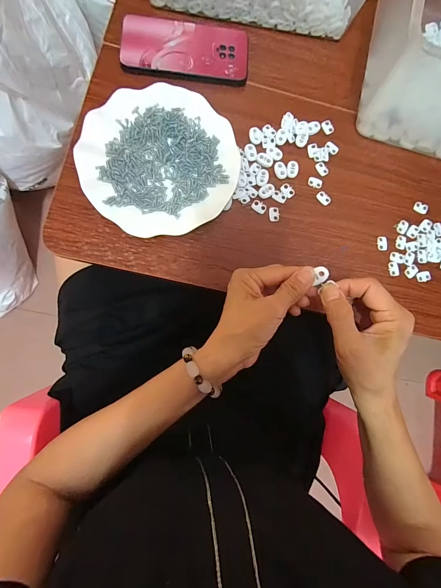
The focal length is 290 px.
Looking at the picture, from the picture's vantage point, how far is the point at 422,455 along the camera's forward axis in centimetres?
88.4

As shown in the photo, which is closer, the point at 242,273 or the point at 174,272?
the point at 242,273

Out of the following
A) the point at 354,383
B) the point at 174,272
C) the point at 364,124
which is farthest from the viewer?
the point at 364,124

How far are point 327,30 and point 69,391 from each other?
2.012 feet

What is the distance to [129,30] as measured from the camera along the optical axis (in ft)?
1.220

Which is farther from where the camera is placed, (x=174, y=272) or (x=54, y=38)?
(x=54, y=38)

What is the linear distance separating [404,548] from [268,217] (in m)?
0.393

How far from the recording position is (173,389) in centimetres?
27.8

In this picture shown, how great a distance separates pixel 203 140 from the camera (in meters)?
0.362

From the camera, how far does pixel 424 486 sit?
297mm

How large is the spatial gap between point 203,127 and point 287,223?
159mm

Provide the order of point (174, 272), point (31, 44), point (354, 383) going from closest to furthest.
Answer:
point (354, 383) < point (174, 272) < point (31, 44)

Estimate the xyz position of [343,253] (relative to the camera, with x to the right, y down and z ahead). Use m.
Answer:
(0.160, -0.052, 0.378)

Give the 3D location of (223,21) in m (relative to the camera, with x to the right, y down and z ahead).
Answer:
(0.005, -0.377, 0.402)

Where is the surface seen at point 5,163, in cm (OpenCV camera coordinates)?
(-47.4, -28.9, 65.1)

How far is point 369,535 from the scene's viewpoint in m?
0.368

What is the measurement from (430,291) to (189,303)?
36.6 centimetres

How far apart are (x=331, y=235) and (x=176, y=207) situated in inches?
7.96

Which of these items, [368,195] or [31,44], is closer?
[368,195]

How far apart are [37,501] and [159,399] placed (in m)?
0.121

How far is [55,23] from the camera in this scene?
0.546m

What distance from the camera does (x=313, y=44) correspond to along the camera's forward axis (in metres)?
0.419

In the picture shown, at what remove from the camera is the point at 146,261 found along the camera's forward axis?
35.4 centimetres
